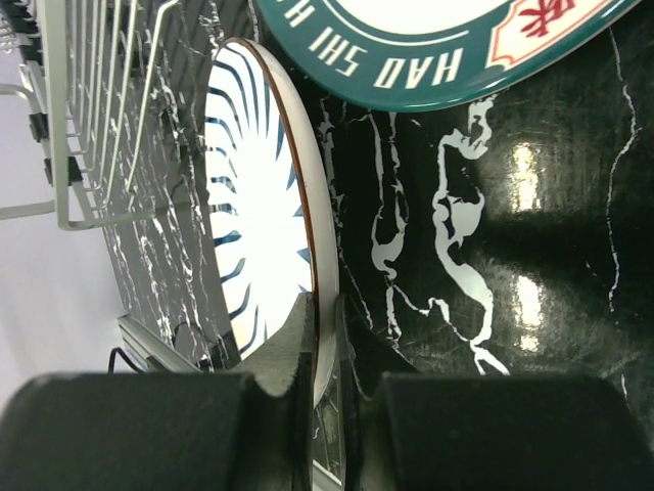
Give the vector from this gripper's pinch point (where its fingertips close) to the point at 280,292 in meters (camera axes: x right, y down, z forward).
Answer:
(-0.030, 0.007, 0.100)

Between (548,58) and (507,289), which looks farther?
(507,289)

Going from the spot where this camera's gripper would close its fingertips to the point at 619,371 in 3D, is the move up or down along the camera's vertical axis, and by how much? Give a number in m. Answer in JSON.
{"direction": "down", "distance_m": 0.021}

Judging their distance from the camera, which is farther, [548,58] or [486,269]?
[486,269]

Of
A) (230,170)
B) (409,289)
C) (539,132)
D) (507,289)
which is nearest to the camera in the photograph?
(539,132)

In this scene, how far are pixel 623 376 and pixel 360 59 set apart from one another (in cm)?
14.0

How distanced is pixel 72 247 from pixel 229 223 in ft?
2.066

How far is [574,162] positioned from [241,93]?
6.44 inches

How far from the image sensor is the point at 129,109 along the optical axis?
43.1cm

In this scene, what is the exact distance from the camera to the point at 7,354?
0.705 m

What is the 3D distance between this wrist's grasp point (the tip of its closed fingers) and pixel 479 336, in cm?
6.9

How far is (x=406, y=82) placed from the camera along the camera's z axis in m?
0.131

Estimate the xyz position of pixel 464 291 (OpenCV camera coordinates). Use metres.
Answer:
(0.056, 0.017, 0.168)

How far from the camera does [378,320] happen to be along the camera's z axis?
21.3cm

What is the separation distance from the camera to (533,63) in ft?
0.347

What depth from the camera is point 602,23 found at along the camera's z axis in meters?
0.100

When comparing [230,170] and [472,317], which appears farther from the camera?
[230,170]

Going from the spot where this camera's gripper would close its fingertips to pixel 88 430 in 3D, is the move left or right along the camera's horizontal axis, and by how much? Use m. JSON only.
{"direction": "left", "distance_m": 0.017}

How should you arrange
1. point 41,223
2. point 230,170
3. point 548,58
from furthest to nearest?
1. point 41,223
2. point 230,170
3. point 548,58

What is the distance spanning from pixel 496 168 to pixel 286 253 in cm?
12.9

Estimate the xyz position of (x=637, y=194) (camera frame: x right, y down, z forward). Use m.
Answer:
(0.088, -0.016, 0.114)

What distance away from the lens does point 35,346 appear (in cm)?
73.0

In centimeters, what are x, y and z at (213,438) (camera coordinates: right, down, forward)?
(-1.1, 1.7, 3.7)

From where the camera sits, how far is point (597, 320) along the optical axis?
0.131 m

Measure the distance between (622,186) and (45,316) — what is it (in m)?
0.886

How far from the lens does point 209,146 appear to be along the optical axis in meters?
0.268

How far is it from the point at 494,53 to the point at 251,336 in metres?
0.230
